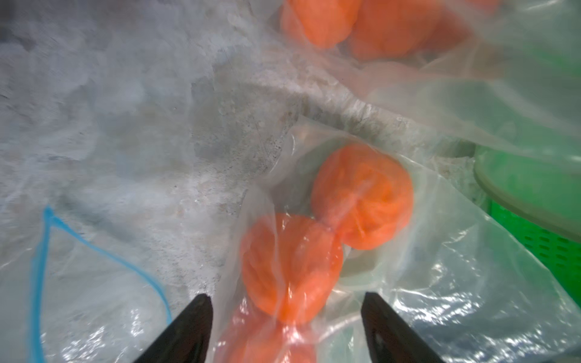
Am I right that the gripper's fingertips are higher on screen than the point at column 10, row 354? yes
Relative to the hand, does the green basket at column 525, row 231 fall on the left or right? right
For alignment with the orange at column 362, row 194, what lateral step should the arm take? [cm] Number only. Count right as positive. 5.2
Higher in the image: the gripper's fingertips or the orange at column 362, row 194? the orange at column 362, row 194
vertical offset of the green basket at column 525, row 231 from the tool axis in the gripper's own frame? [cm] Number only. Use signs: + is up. -4.5
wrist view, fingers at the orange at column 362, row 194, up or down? up
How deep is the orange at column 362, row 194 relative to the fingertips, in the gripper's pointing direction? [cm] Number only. 6.1
